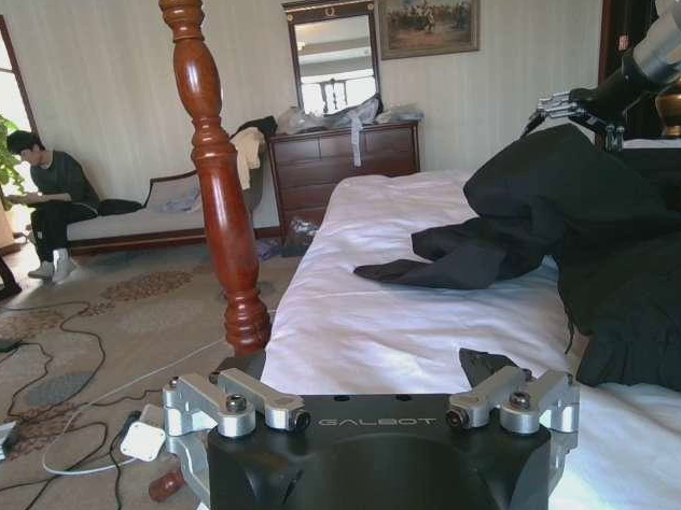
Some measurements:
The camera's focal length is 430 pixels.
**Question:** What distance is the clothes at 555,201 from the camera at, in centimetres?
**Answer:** ~45.1 centimetres

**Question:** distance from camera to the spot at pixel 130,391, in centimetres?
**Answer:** ~159.6 centimetres

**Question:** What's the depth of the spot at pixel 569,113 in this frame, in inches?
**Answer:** ~23.4 inches

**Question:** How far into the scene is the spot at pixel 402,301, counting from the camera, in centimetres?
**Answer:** ~50.8 centimetres

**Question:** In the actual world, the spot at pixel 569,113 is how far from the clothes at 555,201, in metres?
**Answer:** ~0.223 metres

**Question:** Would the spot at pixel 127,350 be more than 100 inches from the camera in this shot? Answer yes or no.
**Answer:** no

